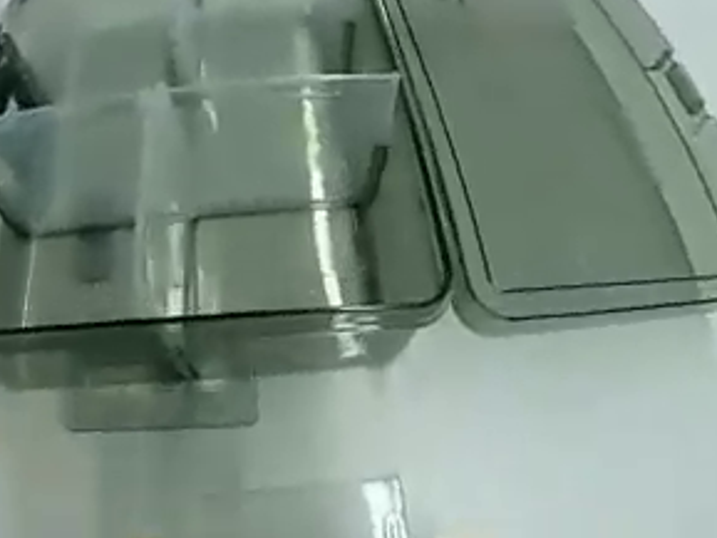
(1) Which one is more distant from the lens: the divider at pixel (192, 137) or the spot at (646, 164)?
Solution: I think the spot at (646, 164).
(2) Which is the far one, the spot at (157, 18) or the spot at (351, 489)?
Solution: The spot at (157, 18) is more distant.
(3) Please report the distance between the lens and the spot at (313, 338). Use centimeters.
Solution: Roughly 10.1cm.
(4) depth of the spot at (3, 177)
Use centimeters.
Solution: 11.5cm from the camera.
